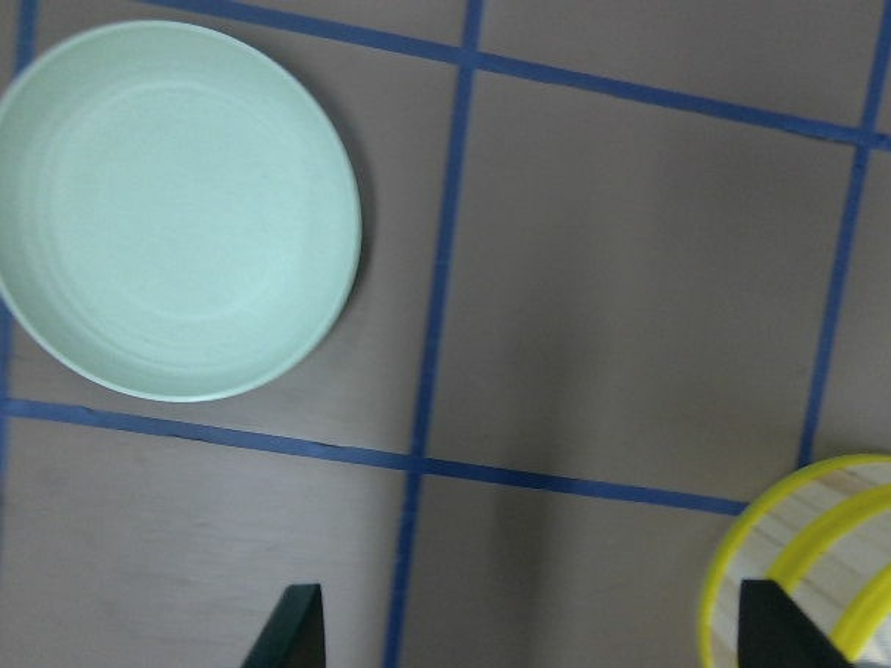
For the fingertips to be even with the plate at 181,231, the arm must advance 27.7cm.
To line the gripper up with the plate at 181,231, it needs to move 19.7cm left.
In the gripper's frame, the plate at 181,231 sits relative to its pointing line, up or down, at 10.4cm up.
